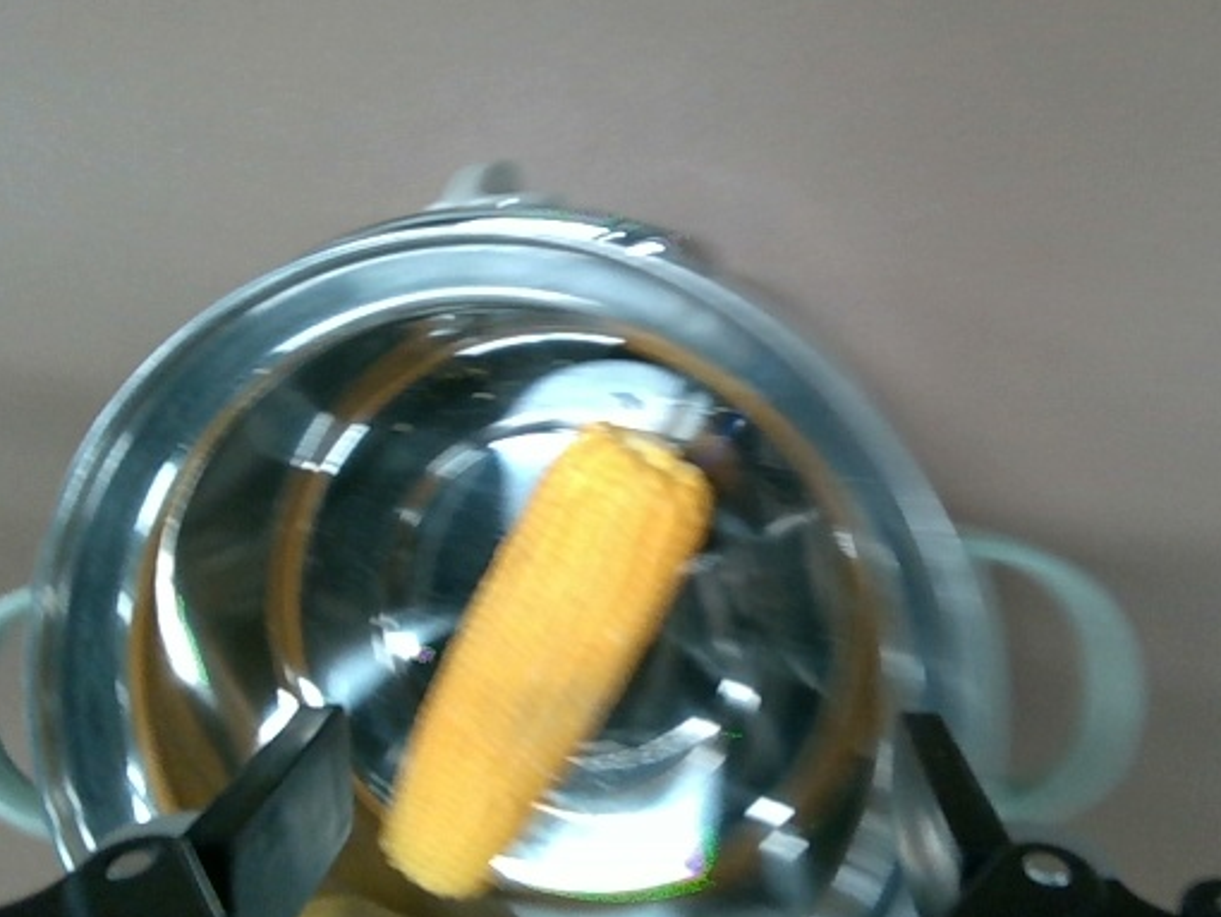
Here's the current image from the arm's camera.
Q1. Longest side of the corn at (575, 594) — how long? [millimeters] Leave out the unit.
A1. 143

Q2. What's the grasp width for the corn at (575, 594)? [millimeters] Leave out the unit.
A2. 48

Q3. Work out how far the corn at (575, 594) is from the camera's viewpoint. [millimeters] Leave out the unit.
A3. 251

